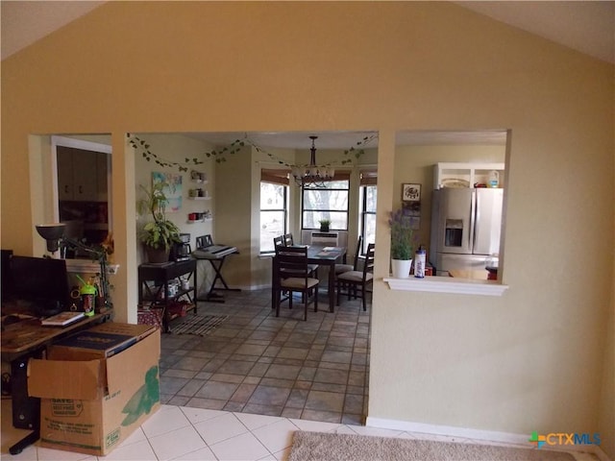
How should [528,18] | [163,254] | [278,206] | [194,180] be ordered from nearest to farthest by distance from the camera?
[528,18] → [163,254] → [194,180] → [278,206]

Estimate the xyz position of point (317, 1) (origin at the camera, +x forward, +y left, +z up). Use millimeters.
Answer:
(2488, -67, 1514)

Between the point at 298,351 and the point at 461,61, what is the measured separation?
2963mm

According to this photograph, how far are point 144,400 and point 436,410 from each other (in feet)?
6.60

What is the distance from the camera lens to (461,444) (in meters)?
2.44

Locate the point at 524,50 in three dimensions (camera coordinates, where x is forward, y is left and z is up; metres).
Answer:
(2.32, -1.33, 1.11)

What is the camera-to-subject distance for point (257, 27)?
2576 mm

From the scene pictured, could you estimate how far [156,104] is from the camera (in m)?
2.73

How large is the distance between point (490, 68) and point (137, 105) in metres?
2.42

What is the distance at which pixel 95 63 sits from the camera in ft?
9.14

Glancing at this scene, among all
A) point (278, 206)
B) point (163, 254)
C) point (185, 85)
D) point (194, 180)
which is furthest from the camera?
point (278, 206)

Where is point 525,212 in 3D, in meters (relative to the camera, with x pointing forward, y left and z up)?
(2.39, -1.38, 0.11)

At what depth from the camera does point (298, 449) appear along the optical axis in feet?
7.68

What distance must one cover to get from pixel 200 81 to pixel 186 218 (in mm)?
2980

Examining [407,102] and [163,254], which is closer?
[407,102]

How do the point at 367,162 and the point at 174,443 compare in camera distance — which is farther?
the point at 367,162

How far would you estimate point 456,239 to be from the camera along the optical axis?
507 centimetres

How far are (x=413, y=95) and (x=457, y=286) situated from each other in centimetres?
128

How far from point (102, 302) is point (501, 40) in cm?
330

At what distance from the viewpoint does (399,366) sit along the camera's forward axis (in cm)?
258

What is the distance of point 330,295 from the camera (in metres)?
5.26

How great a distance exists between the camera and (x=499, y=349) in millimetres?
2471
